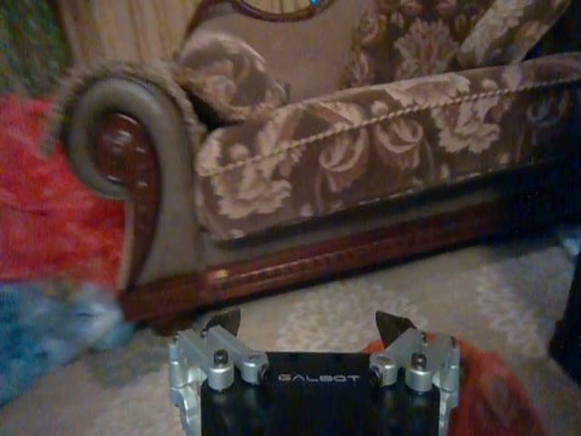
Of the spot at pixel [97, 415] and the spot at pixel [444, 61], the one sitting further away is the spot at pixel [444, 61].
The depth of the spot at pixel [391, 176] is eighty-one centimetres.
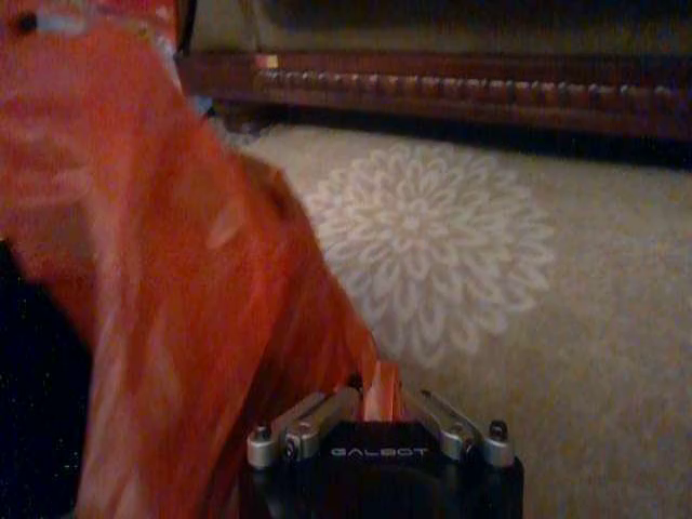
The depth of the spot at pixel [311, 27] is seventy centimetres.
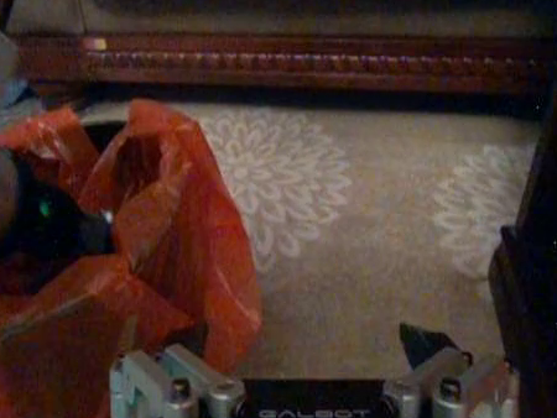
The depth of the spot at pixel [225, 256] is thirty-nine centimetres.
